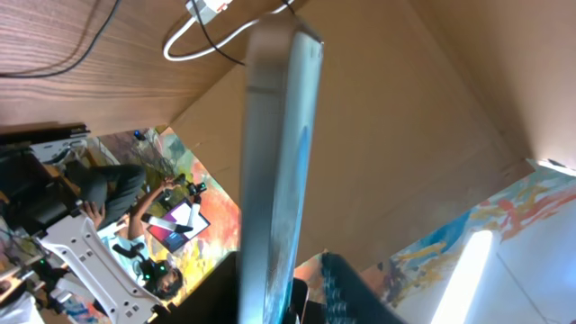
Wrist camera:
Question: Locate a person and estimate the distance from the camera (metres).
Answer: (x=107, y=194), 1.628 metres

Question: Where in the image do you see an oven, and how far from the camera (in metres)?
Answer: not in the image

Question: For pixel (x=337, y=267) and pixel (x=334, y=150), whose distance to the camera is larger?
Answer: pixel (x=334, y=150)

